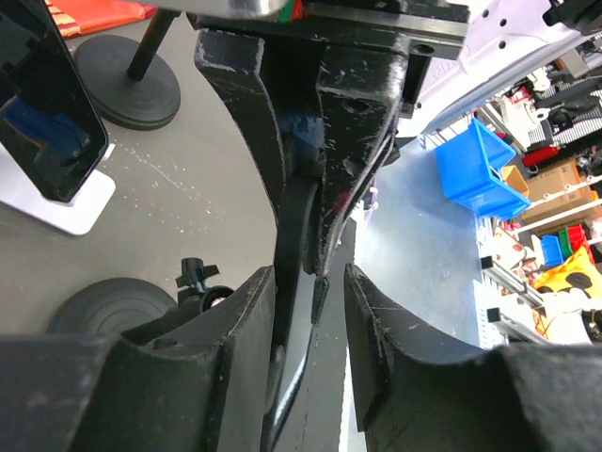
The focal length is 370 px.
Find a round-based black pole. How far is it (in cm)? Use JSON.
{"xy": [133, 85], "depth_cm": 39.2}
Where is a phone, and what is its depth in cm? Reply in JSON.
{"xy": [53, 132], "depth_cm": 24.6}
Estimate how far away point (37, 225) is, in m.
0.30
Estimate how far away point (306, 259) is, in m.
0.15
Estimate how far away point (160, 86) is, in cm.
41.6
